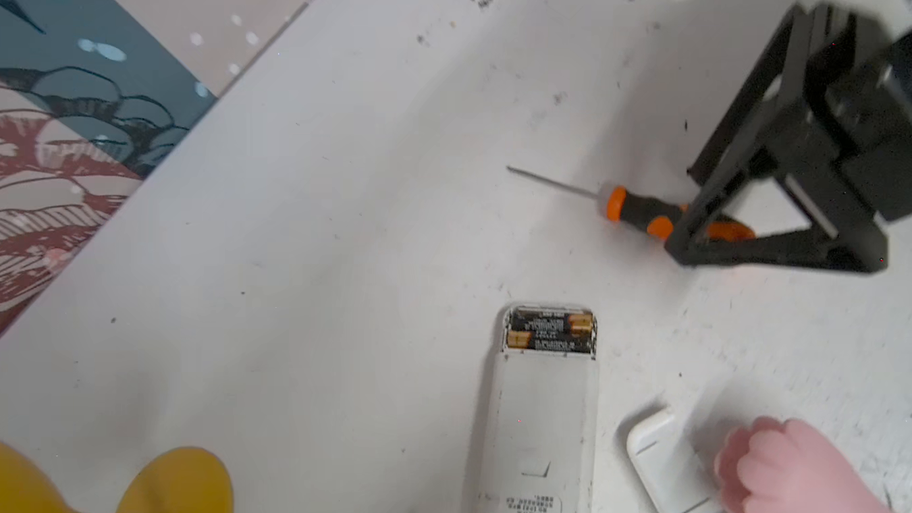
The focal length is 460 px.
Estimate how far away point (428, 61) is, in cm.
33.9
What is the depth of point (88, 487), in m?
0.270
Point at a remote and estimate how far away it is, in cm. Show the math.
Pixel: (534, 466)
Edges: (479, 449), (594, 457)
Span in pixels = sqrt((594 - 479)^2 + (457 - 449)^2) = 115 px
Real span ≈ 5.6 cm
Distance = focal length * real span / span in pixels = 460 * 5.6 / 115 = 22.4 cm
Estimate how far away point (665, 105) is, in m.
0.292
